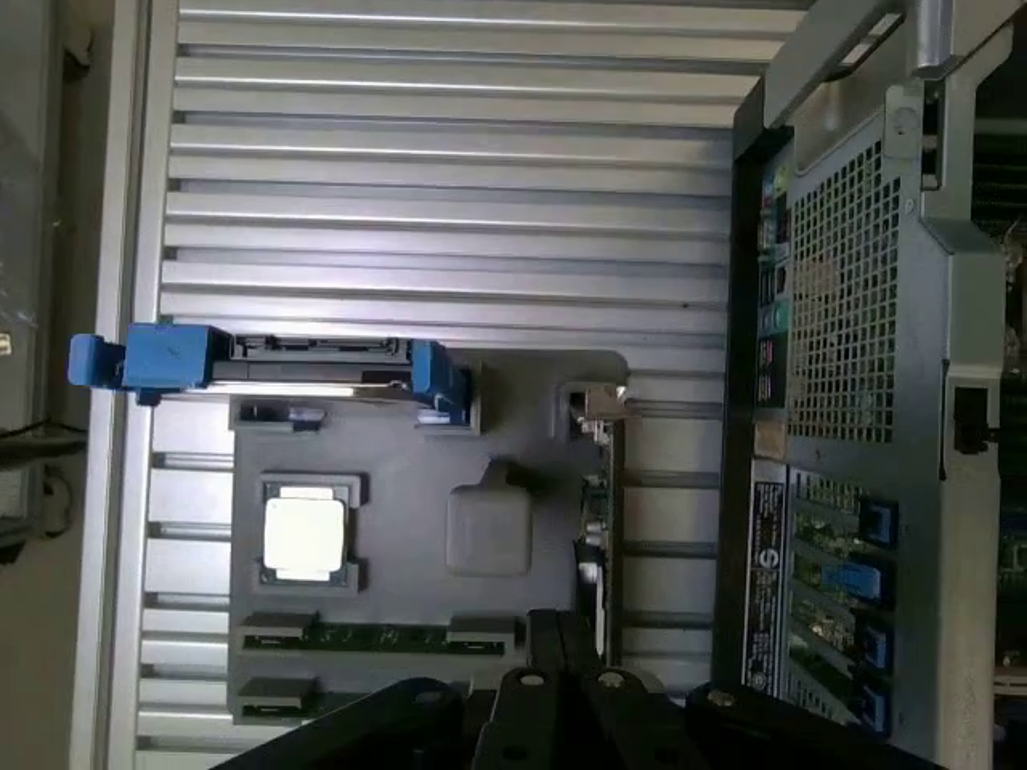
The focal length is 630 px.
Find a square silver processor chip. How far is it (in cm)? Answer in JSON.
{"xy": [305, 528], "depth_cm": 33.5}
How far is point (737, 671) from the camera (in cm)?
33.4
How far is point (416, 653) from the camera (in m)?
0.321
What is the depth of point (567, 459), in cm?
35.2
